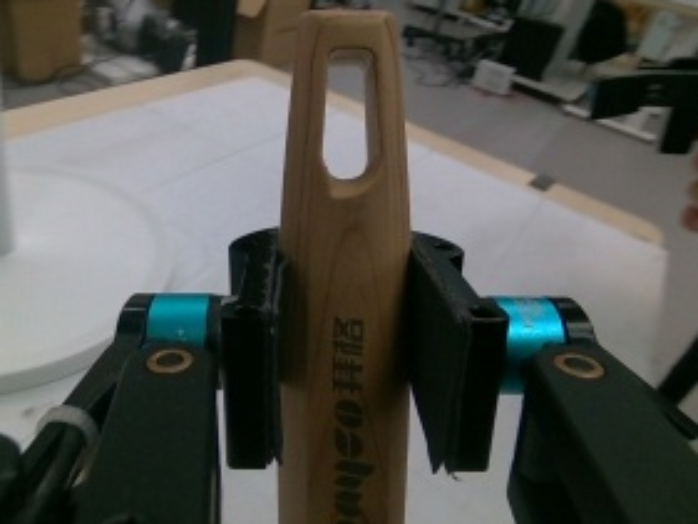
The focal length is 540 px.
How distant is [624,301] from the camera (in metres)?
0.453

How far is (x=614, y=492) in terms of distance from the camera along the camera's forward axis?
4.7 cm

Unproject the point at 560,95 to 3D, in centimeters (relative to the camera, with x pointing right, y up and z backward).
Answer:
(123.4, 98.7, -331.5)

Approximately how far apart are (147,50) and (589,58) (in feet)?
9.535

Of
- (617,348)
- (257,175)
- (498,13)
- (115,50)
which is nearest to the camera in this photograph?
(617,348)

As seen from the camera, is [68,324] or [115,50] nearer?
[68,324]

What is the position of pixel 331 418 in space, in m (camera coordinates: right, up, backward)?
(-0.003, -0.024, -0.084)

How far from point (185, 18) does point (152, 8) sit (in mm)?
702

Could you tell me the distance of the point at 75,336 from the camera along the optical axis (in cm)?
26.5

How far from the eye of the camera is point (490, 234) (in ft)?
1.598

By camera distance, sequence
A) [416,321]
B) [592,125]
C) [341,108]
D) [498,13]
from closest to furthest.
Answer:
[416,321] < [341,108] < [592,125] < [498,13]

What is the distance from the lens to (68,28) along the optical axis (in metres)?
1.974

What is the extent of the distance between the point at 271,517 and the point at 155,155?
33.3 centimetres

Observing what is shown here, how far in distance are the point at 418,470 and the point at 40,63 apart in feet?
7.424

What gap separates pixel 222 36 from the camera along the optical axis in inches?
54.46

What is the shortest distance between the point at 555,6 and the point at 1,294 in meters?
3.726

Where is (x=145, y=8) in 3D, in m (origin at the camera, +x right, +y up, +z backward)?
(-0.911, 1.135, -2.293)

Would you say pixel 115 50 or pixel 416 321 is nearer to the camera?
pixel 416 321

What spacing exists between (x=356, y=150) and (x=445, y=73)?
307.5cm

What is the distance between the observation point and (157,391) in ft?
0.195

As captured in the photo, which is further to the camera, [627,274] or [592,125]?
[592,125]

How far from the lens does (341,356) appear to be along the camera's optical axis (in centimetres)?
8.3

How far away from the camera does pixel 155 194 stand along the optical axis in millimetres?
406
